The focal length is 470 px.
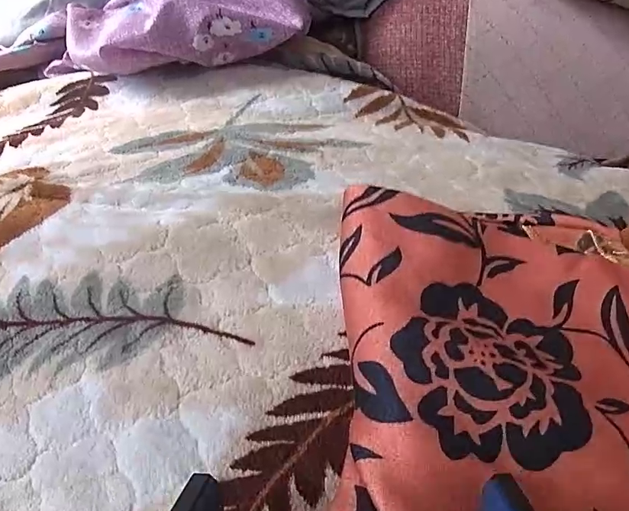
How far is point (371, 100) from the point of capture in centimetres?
39.4

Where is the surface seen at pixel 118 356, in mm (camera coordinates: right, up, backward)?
(-78, -37, -171)

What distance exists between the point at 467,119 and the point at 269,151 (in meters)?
0.215

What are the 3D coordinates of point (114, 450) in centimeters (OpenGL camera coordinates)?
(-6.9, -6.2, -13.8)

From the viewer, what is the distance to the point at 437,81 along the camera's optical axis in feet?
1.393

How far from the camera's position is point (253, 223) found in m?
0.241

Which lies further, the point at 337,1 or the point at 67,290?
the point at 337,1

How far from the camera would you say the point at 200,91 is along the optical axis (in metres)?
0.389

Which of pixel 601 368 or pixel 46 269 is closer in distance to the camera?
pixel 601 368

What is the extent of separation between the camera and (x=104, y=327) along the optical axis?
0.602 ft

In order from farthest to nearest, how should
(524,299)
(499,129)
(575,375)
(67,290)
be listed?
(499,129)
(67,290)
(524,299)
(575,375)

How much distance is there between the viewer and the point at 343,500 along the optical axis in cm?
11.3

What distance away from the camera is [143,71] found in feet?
1.326

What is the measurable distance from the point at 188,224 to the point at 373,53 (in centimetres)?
30.5

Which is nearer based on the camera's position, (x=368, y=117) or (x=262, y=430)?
(x=262, y=430)

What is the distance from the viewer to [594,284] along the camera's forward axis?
0.180 metres

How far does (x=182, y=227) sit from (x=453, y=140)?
0.772 feet

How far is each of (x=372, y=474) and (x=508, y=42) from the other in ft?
1.394

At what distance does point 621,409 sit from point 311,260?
5.86 inches

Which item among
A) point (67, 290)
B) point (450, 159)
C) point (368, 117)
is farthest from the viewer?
point (368, 117)

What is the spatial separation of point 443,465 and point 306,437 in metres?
0.049

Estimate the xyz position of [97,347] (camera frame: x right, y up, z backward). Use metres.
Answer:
(-0.089, -0.033, -0.174)

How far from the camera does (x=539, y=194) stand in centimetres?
30.7
